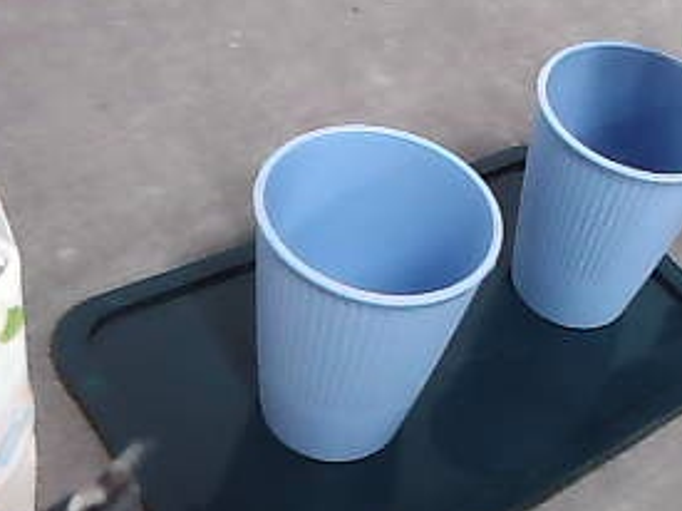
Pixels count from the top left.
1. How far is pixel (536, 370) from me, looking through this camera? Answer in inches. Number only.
18.8
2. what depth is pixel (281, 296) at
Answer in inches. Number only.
14.5
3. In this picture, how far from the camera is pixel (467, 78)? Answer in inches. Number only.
24.2
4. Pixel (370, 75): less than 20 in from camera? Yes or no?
No
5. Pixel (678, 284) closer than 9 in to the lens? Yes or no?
No
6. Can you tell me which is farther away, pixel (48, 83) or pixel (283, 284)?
pixel (48, 83)
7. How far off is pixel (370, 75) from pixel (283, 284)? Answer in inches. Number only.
10.5
